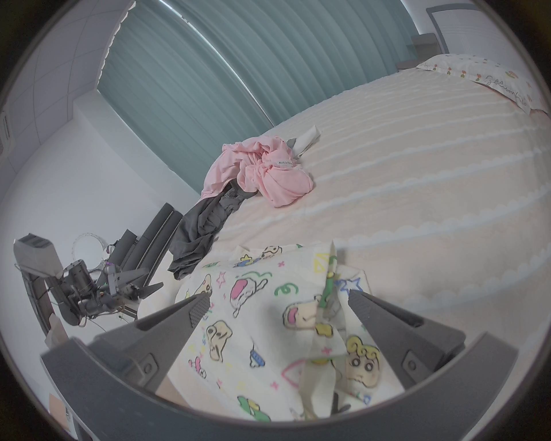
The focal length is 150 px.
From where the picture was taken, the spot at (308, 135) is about 0.426m away.
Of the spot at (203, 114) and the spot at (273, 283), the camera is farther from the spot at (203, 114).
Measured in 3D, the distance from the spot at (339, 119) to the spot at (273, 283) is 0.590m.
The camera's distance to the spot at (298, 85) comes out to 0.992m.
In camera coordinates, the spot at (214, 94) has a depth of 1.127m.
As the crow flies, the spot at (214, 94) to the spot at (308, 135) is 1.393m.
